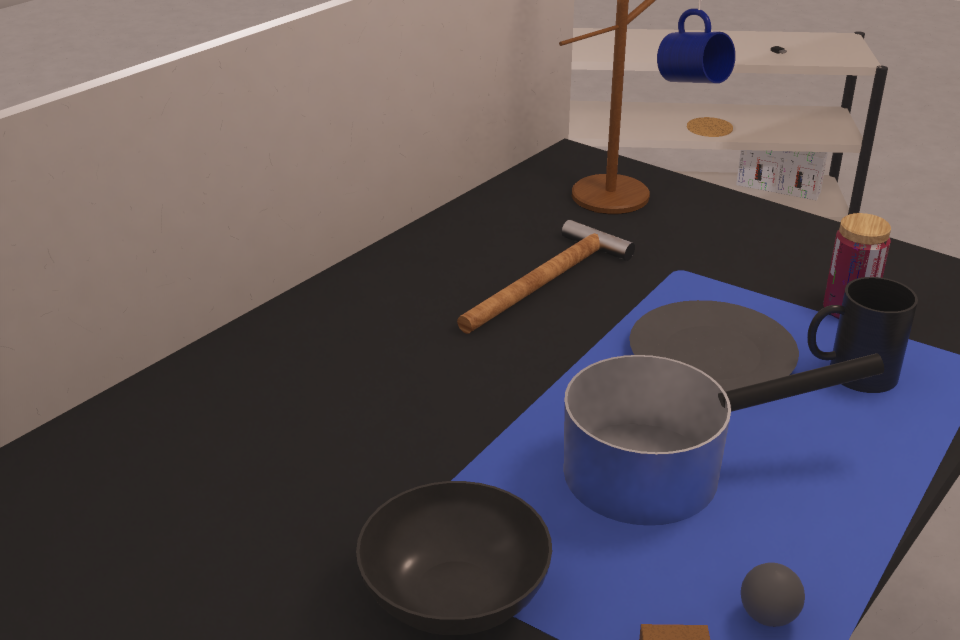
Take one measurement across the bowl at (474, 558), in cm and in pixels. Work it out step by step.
True size ~ 17.8 cm
Edge pixels: (357, 558), (550, 558)
Apparent size = 550 - 357 = 193 px
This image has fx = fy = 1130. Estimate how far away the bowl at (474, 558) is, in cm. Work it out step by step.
Depth = focal length * true size / apparent size = 1130 * 17.8 / 193 = 104.2 cm
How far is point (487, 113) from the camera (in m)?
1.761
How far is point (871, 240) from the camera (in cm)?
139.2
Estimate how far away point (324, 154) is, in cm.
150.2
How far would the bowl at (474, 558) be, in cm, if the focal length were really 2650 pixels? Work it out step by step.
Depth = focal length * true size / apparent size = 2650 * 17.8 / 193 = 244.4 cm
